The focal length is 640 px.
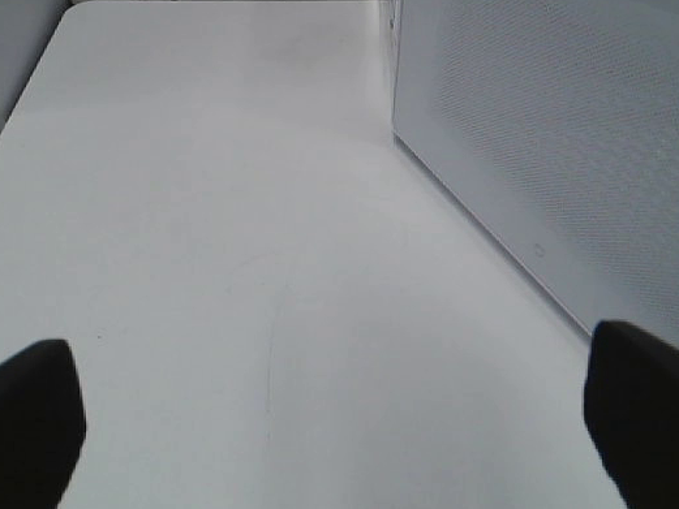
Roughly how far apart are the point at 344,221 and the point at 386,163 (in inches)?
2.92

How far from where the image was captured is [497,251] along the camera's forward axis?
47.3 cm

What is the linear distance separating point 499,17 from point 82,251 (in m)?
0.33

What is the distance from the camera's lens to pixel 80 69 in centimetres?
62.6

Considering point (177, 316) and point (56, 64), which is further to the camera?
point (56, 64)

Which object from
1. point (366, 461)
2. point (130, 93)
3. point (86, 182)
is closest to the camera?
point (366, 461)

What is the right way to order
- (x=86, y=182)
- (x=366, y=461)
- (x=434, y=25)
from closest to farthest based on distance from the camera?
(x=366, y=461)
(x=434, y=25)
(x=86, y=182)

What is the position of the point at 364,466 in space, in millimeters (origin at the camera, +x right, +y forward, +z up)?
(14, 371, -121)

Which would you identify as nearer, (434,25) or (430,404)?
(430,404)

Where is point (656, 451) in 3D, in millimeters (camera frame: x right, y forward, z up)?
(49, 100, -30)

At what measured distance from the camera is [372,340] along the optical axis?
425 millimetres

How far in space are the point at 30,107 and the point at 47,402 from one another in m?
0.56

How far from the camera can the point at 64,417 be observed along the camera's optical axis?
0.12m

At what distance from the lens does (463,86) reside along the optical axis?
43.2 centimetres

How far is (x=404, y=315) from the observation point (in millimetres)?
436

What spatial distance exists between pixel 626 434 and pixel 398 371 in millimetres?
304

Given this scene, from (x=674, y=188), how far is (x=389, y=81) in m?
0.34

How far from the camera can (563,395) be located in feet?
1.31

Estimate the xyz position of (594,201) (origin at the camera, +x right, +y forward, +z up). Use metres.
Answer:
(0.143, 0.364, 0.030)

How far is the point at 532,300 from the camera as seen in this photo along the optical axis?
1.456ft

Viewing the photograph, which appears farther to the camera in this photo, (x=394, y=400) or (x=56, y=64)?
(x=56, y=64)

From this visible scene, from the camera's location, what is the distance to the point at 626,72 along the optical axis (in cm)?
31.1

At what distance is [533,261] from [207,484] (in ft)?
0.83
